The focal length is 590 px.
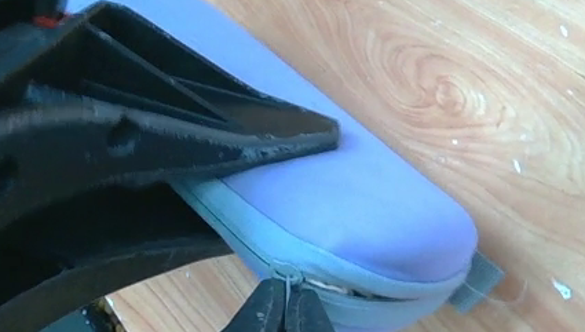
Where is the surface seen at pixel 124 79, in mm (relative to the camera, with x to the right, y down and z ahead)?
(-44, -23, 161)

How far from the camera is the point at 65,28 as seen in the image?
14.4cm

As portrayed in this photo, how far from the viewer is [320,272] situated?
14.2cm

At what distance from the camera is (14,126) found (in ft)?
0.33

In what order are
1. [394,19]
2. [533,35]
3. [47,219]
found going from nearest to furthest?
[47,219] → [533,35] → [394,19]

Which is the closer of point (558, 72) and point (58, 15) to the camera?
point (58, 15)

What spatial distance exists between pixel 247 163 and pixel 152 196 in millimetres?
34

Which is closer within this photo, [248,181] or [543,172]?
[248,181]

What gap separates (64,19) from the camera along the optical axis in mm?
159

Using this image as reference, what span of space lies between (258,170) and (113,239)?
4.2cm

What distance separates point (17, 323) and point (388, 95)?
0.16 m

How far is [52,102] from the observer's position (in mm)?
115

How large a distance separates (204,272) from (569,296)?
144 millimetres

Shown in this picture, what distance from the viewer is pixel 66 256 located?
14.3 cm

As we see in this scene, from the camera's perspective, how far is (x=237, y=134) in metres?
0.16

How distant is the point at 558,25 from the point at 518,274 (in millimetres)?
95

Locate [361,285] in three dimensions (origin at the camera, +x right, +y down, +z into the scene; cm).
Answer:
(1.7, 2.9, 14.1)

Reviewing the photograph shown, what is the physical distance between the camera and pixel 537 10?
0.23 m

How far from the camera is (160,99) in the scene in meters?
0.16

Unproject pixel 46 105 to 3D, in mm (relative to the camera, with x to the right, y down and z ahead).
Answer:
(-45, -11, 112)

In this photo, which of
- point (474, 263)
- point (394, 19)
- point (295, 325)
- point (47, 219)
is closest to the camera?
point (295, 325)
